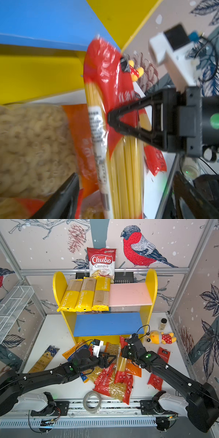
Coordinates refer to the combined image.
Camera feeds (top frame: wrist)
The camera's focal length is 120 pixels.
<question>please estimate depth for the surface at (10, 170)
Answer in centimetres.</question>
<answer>Approx. 17.7 centimetres</answer>
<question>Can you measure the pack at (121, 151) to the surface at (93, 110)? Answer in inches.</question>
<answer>Approx. 2.5 inches</answer>
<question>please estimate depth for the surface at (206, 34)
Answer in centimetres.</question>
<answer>Approx. 42.7 centimetres</answer>
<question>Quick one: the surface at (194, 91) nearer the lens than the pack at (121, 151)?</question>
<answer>Yep</answer>
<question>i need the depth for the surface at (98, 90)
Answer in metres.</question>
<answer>Approx. 0.156 metres</answer>
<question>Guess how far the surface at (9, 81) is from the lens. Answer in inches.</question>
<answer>Approx. 10.2 inches</answer>
